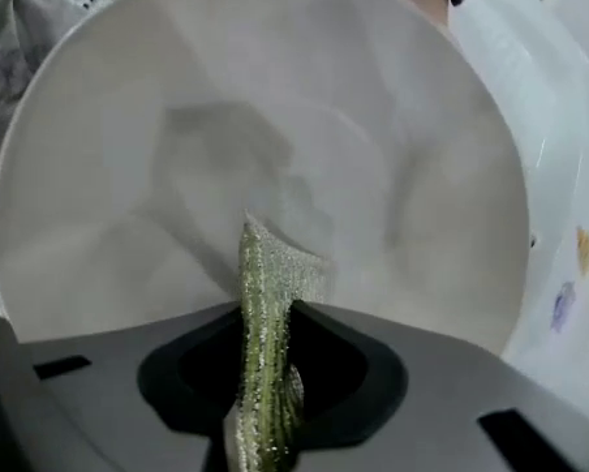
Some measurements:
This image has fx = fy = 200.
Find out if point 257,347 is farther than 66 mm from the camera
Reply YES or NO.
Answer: YES.
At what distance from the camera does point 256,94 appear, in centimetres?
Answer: 13.7 cm.
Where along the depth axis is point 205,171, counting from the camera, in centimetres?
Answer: 14.4 cm.
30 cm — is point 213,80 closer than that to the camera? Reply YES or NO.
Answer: YES.
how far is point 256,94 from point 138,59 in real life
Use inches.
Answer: 4.7 in.
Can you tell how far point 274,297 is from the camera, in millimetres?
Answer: 95 mm.
